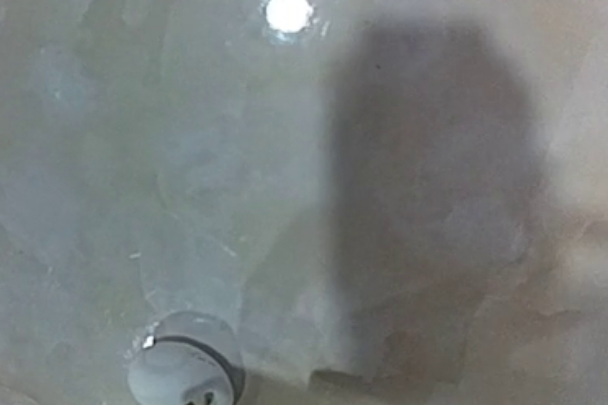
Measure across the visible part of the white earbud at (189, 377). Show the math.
Actual size ≈ 2.6 cm
Opposite edges: (131, 357), (241, 396)
Apparent size = sqrt((241 - 131)^2 + (396 - 357)^2) = 117 px
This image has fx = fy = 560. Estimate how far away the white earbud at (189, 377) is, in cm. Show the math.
Depth = focal length * actual size / apparent size = 560 * 2.6 / 117 = 12.4 cm
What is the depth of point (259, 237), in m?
0.112
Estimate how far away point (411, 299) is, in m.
0.106
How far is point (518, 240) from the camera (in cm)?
10.0
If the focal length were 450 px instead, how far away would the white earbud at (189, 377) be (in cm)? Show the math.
Depth = focal length * actual size / apparent size = 450 * 2.6 / 117 = 10.0 cm
